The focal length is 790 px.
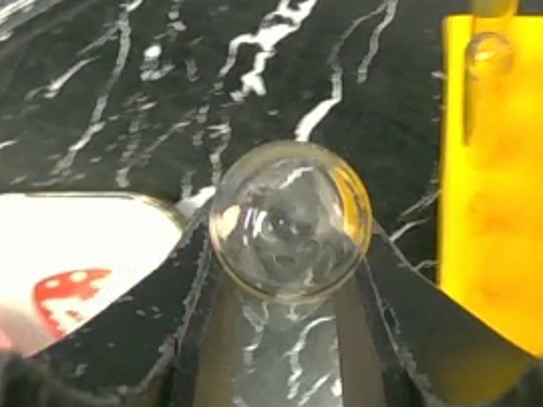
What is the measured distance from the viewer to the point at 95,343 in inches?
3.35

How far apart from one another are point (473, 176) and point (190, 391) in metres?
0.286

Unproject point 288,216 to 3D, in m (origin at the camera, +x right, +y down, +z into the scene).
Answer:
(0.003, 0.002, 0.135)

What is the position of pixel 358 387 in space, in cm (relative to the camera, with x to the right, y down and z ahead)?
(1.1, 2.3, 10.1)

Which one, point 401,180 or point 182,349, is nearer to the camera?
point 182,349

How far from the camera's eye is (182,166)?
1.301ft

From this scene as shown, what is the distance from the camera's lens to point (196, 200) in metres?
0.393

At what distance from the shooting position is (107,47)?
0.414 metres

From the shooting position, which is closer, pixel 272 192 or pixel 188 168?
pixel 272 192

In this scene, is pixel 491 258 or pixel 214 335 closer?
pixel 214 335

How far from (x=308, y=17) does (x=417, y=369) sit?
33.8 centimetres

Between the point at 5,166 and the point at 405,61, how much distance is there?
214 millimetres

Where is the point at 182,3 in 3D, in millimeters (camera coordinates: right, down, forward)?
(-47, -106, 409)

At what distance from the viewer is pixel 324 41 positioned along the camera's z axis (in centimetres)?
39.0

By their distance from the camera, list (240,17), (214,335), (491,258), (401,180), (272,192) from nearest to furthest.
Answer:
(214,335) → (272,192) → (491,258) → (401,180) → (240,17)

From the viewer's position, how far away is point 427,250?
0.367 m

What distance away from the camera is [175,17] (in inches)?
16.07

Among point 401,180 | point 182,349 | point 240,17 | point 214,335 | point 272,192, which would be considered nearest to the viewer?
point 182,349

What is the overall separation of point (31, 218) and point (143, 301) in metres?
0.317

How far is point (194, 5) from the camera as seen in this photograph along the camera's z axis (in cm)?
40.7

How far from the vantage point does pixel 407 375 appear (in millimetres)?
72

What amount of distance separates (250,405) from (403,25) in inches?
7.69

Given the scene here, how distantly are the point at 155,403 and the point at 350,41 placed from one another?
33.8cm
